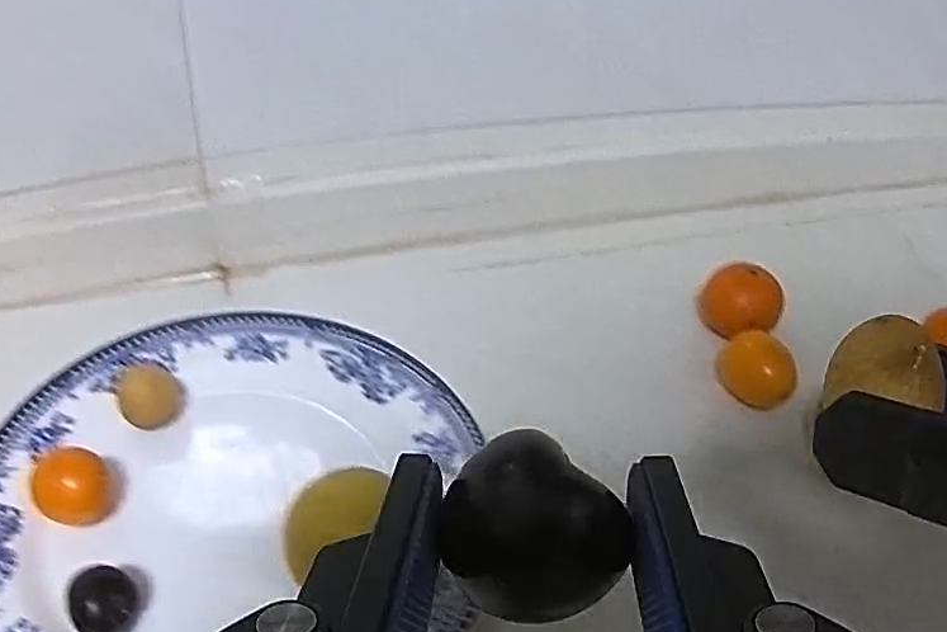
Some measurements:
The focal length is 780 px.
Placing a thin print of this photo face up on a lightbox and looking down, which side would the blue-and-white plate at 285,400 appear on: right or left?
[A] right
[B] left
B
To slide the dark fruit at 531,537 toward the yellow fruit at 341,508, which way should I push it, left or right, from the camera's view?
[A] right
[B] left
B
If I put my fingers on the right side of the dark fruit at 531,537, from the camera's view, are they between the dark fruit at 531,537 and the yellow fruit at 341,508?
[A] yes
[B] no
B
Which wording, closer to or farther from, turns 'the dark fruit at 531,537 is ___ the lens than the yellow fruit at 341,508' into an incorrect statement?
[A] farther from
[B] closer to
A
